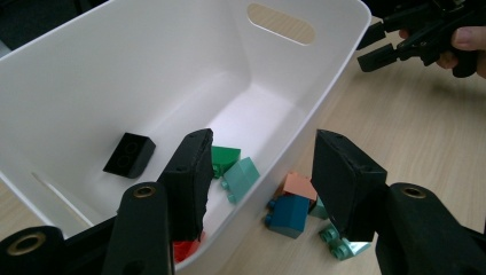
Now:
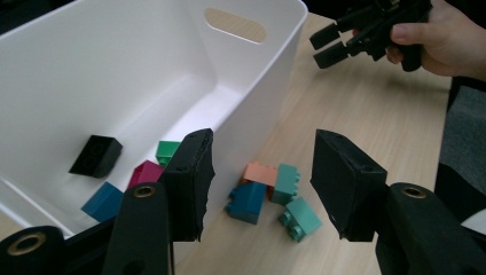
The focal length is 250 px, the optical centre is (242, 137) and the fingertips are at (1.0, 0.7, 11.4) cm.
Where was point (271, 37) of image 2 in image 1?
[320, 39]
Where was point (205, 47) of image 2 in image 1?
[243, 45]
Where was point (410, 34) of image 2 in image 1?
[476, 40]
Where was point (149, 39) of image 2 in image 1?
[186, 36]
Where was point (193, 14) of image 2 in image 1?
[234, 10]
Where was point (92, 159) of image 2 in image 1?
[126, 158]
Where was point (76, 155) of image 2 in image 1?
[110, 153]
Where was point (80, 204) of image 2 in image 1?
[113, 205]
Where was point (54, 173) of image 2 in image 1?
[88, 171]
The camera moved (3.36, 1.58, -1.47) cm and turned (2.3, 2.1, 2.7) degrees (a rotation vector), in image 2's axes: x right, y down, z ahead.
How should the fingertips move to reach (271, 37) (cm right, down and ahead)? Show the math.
In image 1: (320, 39)
Lens distortion: small
With the camera's turn undone = (320, 39) rotated by (-2.3, -2.1, -2.7) degrees = (305, 48)
Shift in x = 305 - 271 = 34 px
Pixels from centre = 305 - 242 = 63 px
Depth = (focal length * move right - pixels from centre * move ahead) / shift = (250 * 3.36 - 63 * (-1.47)) / 34 = (840 - (-92.61)) / 34 = 932.61 / 34 = 27.4 cm
Right of the camera ≈ 3.1 cm
Down from the camera ≈ -11.1 cm
From the fingertips = (right, down, depth) - fingertips = (3.1, -11.1, 27.4) - (1.0, 0.7, 11.4) = (2.1, -11.8, 16.0) cm
Between the fingers? no
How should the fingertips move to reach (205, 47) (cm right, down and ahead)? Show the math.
In image 1: (243, 45)
Lens distortion: small
With the camera's turn undone = (243, 45) rotated by (-2.3, -2.1, -2.7) degrees = (230, 56)
Shift in x = 230 - 205 = 25 px
Pixels from centre = 230 - 242 = -12 px
Depth = (focal length * move right - pixels from centre * move ahead) / shift = (250 * 3.36 - (-12) * (-1.47)) / 25 = (840 - 17.64) / 25 = 822.36 / 25 = 32.9 cm
Right of the camera = (x - centre x) * depth / focal length = (205 - 242) * 32.9 / 250 = -4.9 cm
Down from the camera = (y - centre y) * depth / focal length = (47 - 137) * 32.9 / 250 = -11.8 cm
From the fingertips = (right, down, depth) - fingertips = (-4.9, -11.8, 32.9) - (1.0, 0.7, 11.4) = (-5.9, -12.5, 21.5) cm
Between the fingers? no
